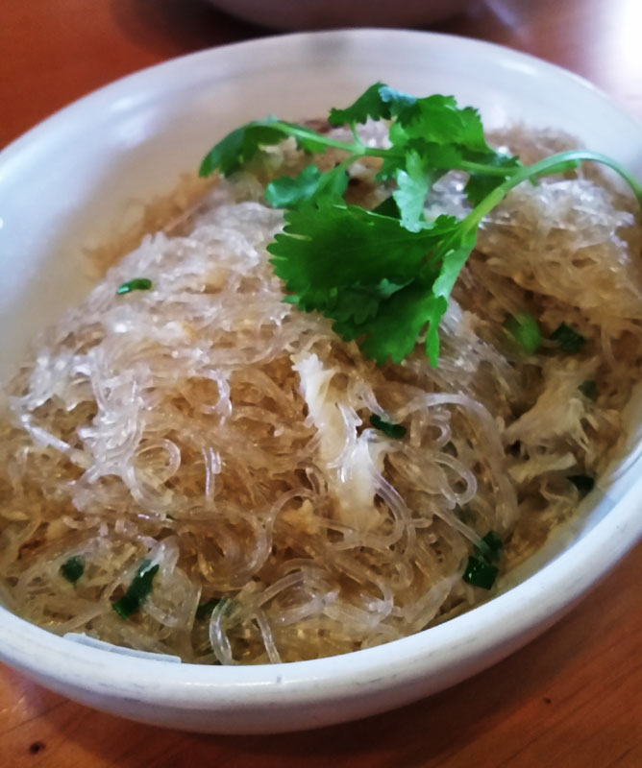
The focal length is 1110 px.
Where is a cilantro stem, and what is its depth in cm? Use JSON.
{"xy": [380, 153], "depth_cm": 26.0}
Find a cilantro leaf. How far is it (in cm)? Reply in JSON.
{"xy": [344, 252], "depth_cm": 23.2}
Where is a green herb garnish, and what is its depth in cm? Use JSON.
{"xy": [136, 589], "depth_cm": 23.0}
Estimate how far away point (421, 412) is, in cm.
23.9
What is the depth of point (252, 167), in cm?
29.7
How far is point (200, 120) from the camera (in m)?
0.319
